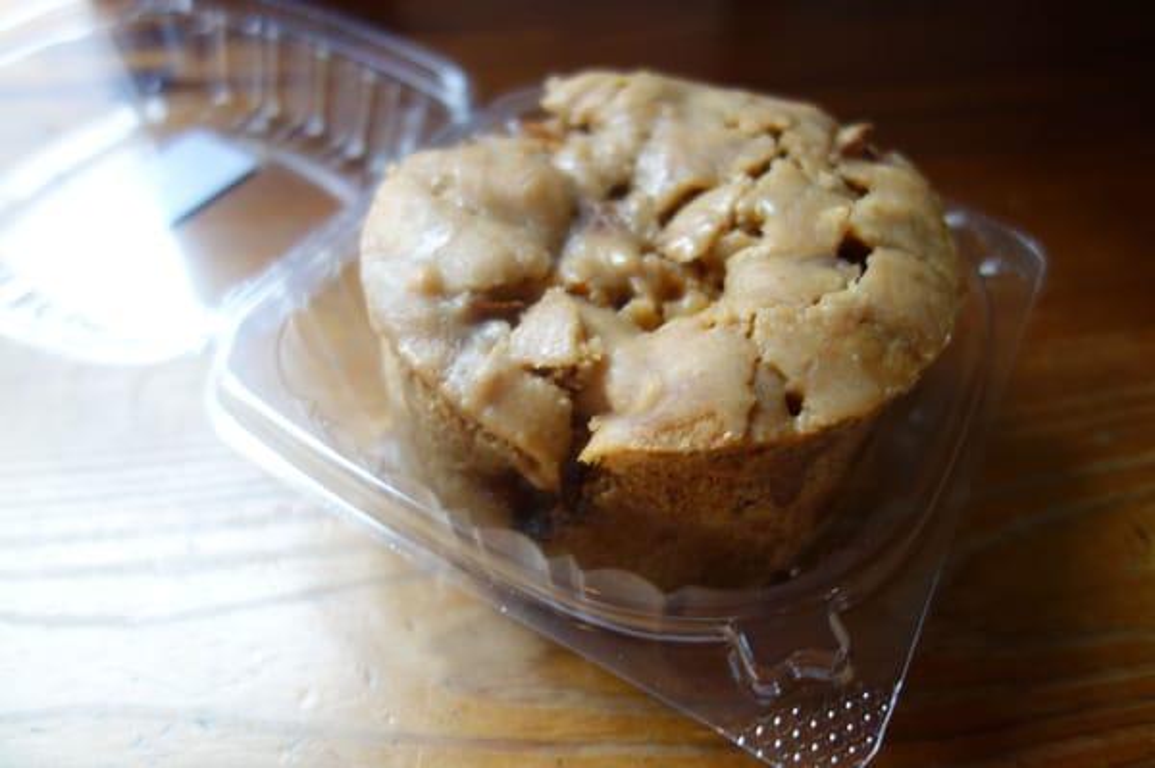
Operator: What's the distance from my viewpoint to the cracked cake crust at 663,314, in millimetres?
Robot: 237mm
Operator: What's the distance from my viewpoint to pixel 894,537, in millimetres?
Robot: 245mm
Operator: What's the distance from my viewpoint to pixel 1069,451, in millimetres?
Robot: 285mm
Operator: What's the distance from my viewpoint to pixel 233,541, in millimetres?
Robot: 271mm
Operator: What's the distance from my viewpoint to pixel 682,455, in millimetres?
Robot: 217mm
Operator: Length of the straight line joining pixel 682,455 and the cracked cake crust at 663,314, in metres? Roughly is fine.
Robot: 0.03m
